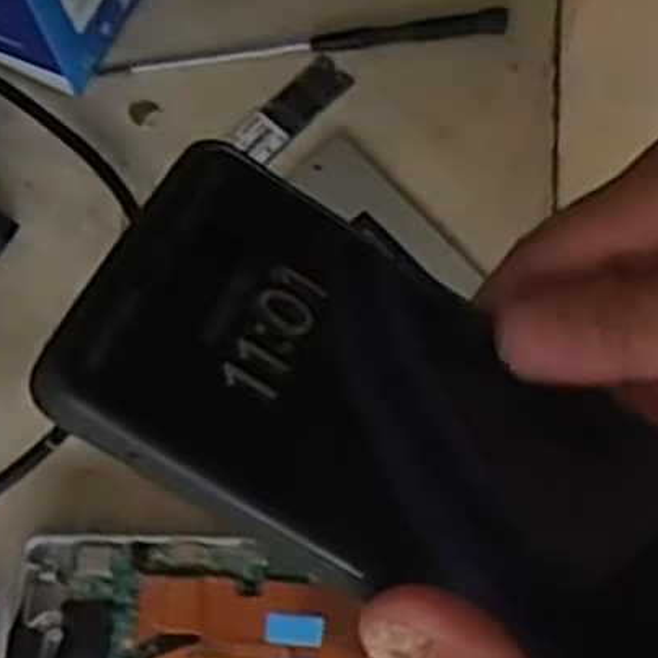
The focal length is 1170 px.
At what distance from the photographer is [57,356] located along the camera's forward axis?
213 mm

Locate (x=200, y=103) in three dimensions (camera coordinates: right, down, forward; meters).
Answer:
(-0.058, -0.102, 0.534)

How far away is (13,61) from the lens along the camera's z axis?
522 mm

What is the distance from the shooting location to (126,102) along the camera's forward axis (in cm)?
53.0

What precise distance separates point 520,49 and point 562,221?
0.288 meters

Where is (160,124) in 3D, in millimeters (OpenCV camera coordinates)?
(-75, -91, 529)

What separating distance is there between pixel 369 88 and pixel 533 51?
0.080 meters

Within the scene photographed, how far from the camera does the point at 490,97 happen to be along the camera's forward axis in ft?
1.730

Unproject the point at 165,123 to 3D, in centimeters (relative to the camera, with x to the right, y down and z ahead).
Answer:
(-7.3, -9.2, 52.9)

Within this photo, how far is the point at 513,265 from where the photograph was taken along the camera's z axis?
0.273m

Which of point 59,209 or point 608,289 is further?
point 59,209

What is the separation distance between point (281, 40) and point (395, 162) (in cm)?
8.3

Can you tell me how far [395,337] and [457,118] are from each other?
0.284 m

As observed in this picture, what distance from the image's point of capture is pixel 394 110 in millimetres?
524

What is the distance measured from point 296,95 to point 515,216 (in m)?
0.113

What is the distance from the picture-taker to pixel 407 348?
0.262m

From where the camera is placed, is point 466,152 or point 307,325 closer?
point 307,325

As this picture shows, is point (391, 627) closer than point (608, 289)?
Yes

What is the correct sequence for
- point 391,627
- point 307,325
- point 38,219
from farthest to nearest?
point 38,219 > point 307,325 > point 391,627

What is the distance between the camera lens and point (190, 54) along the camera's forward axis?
0.539 m

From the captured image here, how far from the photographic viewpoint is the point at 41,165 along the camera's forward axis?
1.693 feet

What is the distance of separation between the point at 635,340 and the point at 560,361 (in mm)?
17

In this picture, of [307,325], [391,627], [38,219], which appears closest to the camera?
[391,627]
